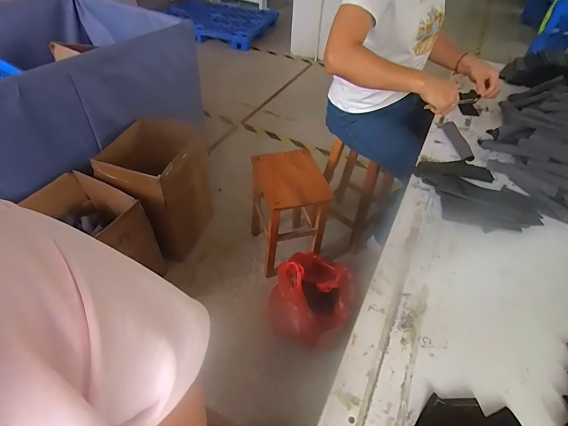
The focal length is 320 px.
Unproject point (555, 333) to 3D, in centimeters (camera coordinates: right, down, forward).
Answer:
(42.3, 18.8, 50.1)

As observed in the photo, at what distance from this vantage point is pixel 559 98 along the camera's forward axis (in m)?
0.835

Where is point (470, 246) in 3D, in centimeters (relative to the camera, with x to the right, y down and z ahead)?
(36.2, 6.5, 62.4)

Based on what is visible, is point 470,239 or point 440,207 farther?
point 440,207

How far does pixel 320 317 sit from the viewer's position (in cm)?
114.8

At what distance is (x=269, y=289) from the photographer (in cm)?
145.3

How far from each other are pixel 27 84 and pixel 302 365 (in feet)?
4.643

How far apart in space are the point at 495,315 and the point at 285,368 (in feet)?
2.734

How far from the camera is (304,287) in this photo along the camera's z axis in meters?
1.174

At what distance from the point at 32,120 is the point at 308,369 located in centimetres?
141.1

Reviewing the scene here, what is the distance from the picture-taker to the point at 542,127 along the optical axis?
802mm

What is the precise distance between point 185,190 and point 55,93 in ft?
1.935

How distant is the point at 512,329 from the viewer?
0.511 m

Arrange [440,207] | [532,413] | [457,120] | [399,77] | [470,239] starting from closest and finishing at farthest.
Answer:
[532,413]
[470,239]
[440,207]
[399,77]
[457,120]

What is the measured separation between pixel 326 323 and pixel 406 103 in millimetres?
790

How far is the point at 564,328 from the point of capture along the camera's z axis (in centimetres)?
50.7

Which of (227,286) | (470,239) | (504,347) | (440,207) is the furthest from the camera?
(227,286)

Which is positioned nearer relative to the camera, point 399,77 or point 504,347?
point 504,347

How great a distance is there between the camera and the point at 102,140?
1368 mm

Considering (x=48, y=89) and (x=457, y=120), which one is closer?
(x=457, y=120)

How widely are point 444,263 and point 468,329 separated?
126 millimetres

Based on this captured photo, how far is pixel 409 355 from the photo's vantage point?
473mm

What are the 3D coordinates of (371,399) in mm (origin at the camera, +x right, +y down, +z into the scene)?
(117, 248, 429)
